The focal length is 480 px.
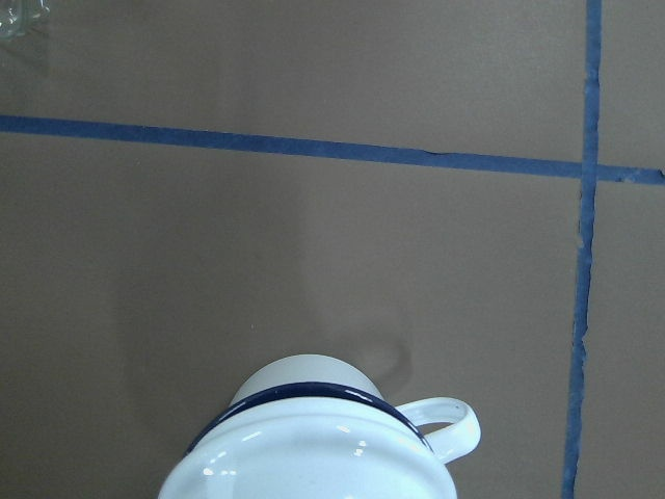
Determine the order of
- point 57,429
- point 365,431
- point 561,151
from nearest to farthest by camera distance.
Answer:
point 365,431, point 57,429, point 561,151

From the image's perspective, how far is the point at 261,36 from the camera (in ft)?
0.947

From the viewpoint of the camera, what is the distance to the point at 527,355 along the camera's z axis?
0.294 m

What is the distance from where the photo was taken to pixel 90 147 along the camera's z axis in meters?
0.282

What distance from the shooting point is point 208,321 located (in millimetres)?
284

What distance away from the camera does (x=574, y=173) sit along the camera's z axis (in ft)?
0.978

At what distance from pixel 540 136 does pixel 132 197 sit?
249 mm

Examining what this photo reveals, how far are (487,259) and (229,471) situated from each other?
195 millimetres

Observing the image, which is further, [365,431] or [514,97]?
[514,97]

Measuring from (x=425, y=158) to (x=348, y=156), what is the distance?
4.7 centimetres

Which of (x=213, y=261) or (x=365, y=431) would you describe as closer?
(x=365, y=431)

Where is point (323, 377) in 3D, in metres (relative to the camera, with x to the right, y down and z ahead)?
(-0.005, 0.067, 0.258)

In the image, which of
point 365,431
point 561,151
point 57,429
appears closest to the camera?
point 365,431

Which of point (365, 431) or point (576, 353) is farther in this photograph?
point (576, 353)

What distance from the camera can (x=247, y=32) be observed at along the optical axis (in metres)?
0.288

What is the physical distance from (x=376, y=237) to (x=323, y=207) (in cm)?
3.7

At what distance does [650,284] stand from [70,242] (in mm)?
352

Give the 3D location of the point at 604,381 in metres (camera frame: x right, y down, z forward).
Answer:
(0.167, 0.080, 0.297)

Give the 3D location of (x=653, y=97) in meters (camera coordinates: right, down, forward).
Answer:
(0.201, -0.097, 0.302)

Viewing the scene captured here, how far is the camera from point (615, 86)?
0.300 metres

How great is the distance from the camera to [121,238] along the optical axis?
0.282 metres

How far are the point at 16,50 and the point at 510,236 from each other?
31.4 centimetres

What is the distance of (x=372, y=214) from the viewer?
29.0cm
